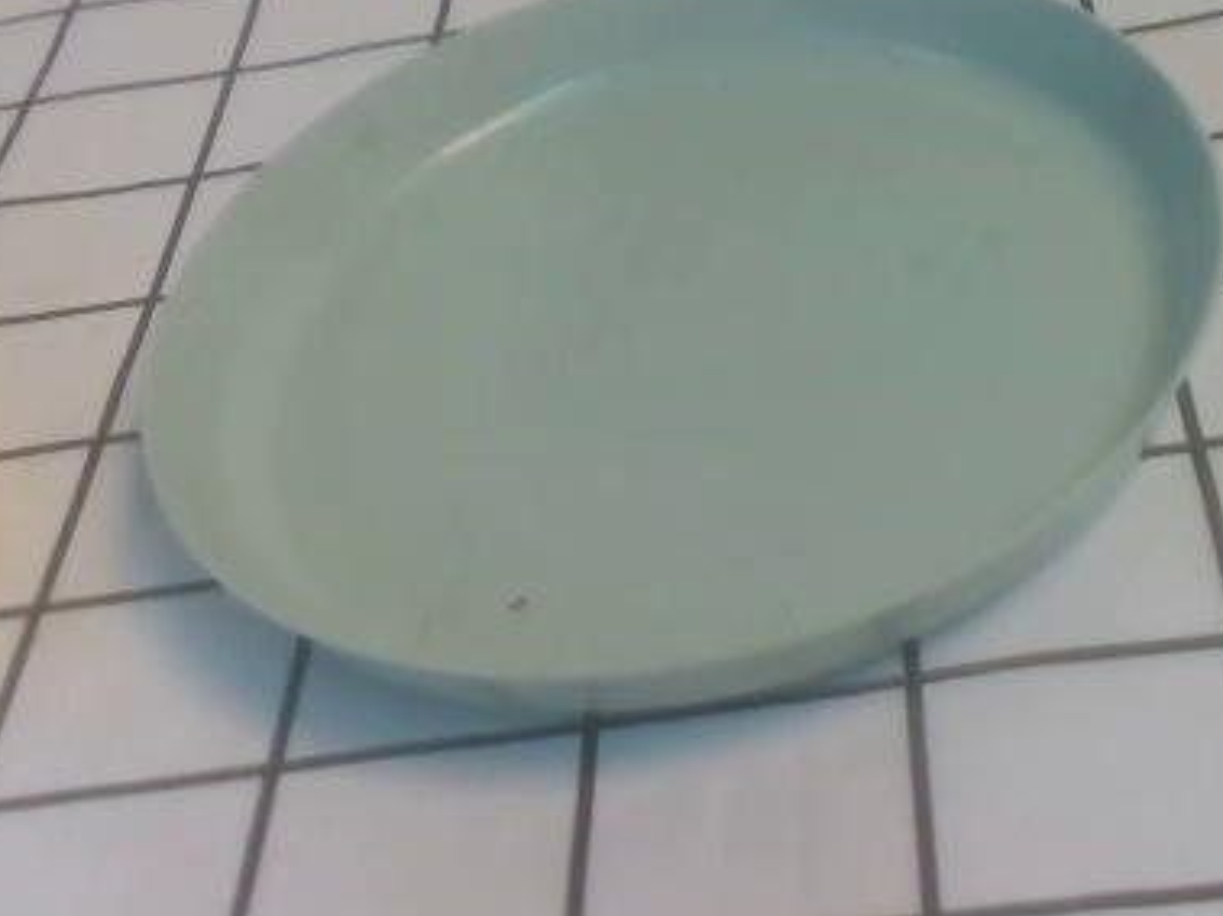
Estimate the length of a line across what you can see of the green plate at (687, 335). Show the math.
Physical size ≈ 19.7 cm
Edges: (158, 487), (1218, 184)
Size in the image = √((1218 - 158)² + (487 - 184)²) = 1102 px
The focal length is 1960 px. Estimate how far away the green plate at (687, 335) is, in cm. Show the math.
Depth = focal length · physical size / size in the image = 1960 · 19.7 / 1102 = 35.0 cm
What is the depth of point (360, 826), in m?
0.306
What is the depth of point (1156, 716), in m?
0.295
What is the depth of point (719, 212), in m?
0.396
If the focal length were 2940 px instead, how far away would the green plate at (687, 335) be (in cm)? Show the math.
Depth = focal length · physical size / size in the image = 2940 · 19.7 / 1102 = 52.6 cm
